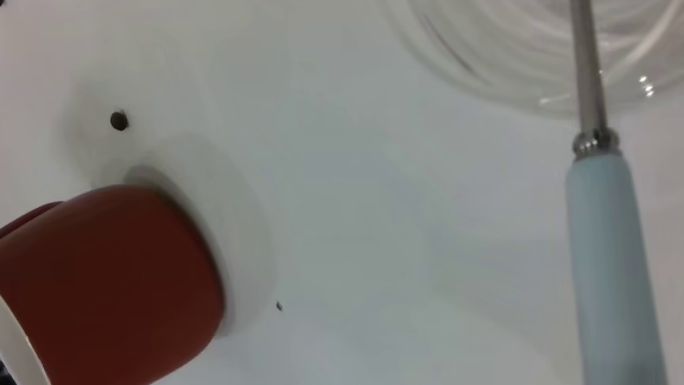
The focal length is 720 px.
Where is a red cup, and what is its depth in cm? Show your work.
Location: (96, 290)
Edges: (54, 204), (144, 384)
Apparent span = √((144 − 54)² + (384 − 204)²) = 201 px
True span ≈ 9.1 cm
Distance = focal length × true span ÷ apparent span = 720 × 9.1 ÷ 201 = 32.6 cm
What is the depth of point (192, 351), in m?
0.339
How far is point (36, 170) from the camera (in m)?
0.465
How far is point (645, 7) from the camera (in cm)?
14.4
